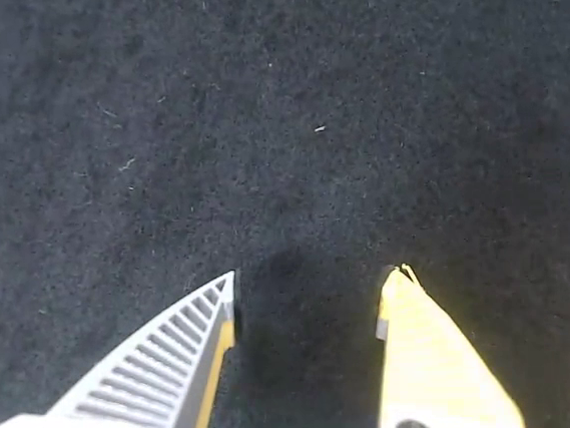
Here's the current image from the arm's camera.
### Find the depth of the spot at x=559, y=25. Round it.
16 cm

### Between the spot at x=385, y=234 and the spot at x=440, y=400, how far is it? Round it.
7 cm

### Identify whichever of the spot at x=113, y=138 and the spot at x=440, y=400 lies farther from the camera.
the spot at x=113, y=138

